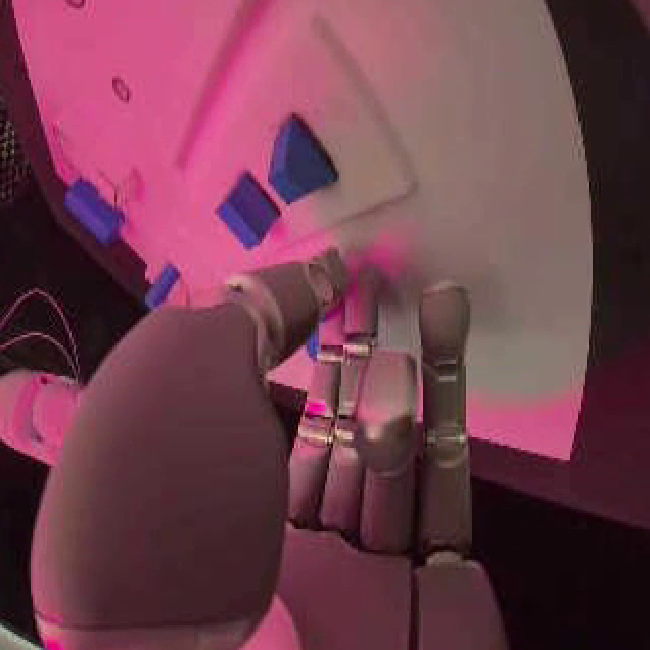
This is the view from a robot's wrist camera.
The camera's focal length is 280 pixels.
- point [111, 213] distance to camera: 21.4 cm
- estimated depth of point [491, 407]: 15.7 cm
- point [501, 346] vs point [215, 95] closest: point [215, 95]
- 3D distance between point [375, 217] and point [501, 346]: 7.7 cm
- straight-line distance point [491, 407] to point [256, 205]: 16.1 cm
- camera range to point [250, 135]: 9.9 cm
